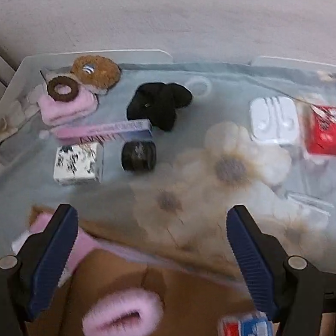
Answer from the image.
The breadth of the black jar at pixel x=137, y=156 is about 4 centimeters.
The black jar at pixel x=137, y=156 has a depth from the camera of 29 centimeters.
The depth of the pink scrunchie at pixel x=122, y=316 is 19 centimeters.
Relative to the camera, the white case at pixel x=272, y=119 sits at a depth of 27 centimeters.
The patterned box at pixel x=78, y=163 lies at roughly 32 centimeters from the camera.
